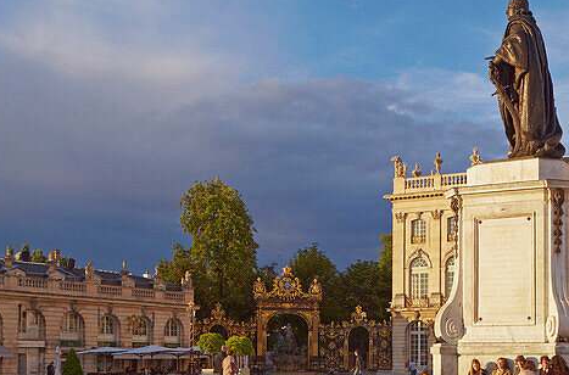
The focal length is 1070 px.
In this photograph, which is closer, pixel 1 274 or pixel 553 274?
pixel 553 274

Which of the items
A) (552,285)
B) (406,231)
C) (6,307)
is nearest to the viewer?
(552,285)

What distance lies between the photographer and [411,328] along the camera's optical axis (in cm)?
7408

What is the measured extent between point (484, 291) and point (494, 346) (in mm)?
1223

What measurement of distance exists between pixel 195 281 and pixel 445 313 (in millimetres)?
55012

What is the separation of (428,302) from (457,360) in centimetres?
5081

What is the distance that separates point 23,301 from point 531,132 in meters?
40.9

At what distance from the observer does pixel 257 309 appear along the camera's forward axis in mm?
66238

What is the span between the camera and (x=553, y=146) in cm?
2292

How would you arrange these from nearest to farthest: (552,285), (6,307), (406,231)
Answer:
(552,285)
(6,307)
(406,231)

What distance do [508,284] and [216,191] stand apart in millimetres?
56975

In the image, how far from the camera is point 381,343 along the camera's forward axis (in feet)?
233

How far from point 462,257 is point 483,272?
62 centimetres

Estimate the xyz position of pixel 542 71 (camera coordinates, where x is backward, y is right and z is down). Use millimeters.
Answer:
(-23522, 5815, -2624)

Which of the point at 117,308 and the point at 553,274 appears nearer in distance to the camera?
the point at 553,274

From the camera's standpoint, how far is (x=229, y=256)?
7738 cm

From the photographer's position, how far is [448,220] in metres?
71.9

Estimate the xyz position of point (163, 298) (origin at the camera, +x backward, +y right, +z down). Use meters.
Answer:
(-68.37, -7.42, 6.96)

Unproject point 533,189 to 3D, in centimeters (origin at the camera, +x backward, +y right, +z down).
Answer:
(-2186, 519, 5)

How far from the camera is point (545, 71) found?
23.7m

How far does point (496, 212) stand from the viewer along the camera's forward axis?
2236 centimetres

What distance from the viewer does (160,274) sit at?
80862 mm
